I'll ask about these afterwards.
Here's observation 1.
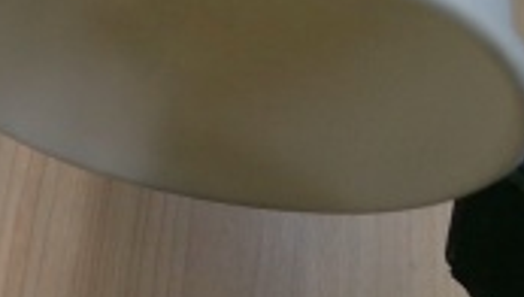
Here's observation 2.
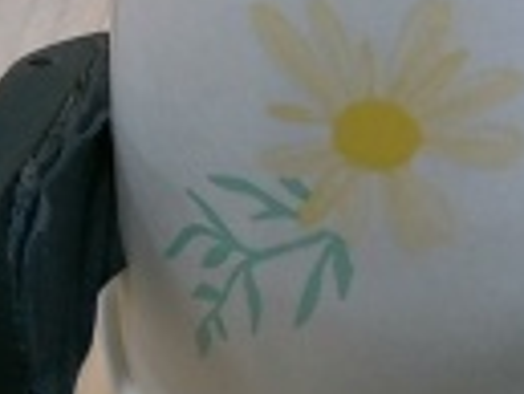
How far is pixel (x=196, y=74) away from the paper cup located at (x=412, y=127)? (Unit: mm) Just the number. 18
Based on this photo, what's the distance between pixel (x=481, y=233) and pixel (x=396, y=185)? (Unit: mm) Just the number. 8
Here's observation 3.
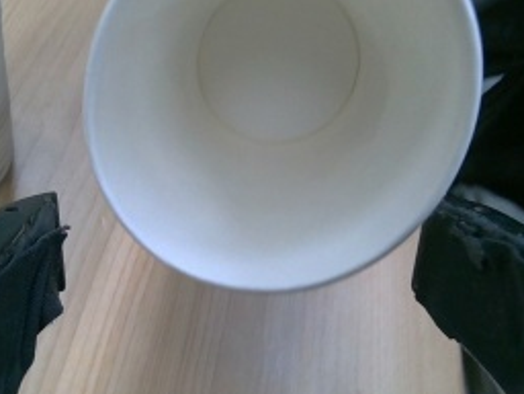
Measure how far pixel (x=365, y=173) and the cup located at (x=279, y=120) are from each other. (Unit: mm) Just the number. 30
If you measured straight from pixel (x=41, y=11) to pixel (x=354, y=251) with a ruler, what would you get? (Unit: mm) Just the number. 258
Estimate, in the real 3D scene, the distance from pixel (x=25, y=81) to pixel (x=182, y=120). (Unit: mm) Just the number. 166
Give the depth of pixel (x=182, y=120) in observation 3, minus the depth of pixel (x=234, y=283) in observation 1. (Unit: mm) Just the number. -76
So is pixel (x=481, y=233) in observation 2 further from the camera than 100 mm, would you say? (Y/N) N
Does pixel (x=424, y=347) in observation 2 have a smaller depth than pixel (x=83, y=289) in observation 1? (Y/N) Y
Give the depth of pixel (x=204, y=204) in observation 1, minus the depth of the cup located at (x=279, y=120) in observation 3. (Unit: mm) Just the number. 69
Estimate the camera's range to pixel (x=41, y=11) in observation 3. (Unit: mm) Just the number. 261
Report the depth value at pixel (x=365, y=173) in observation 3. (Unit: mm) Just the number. 112
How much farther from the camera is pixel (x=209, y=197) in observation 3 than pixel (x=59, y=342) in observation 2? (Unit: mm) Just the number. 28
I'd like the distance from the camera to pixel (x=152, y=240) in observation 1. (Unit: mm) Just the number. 187
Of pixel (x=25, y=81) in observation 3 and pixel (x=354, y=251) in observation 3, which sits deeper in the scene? pixel (x=25, y=81) in observation 3
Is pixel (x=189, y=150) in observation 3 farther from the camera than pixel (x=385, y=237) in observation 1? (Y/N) N
